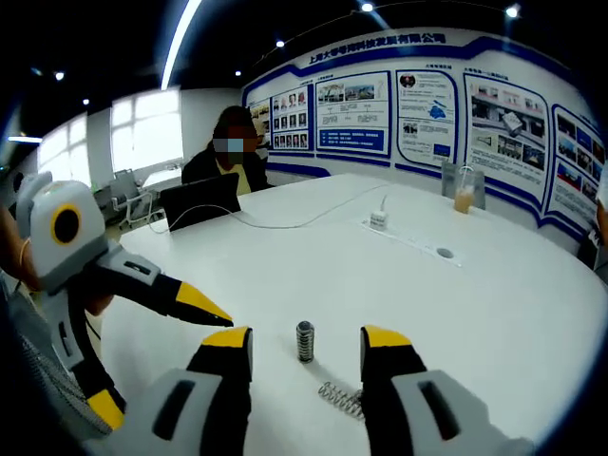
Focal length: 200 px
**depth from camera for the short metal pin at (304, 340)
Measure in inches.**
6.1

**Depth of point (174, 354) from the viewer (inches)?**
6.3

**From the short metal pin at (304, 340), how far is point (329, 66) (inches)?**
120.4

**Which one's further back, point (308, 124) or point (153, 161)?**
point (153, 161)

**What distance is point (162, 267) from the camera at (inches)?**
12.4

**From the camera, how far is point (155, 142) (inches)?**
120.3

**What distance is point (283, 382) from the camera at (inches)?**
6.0

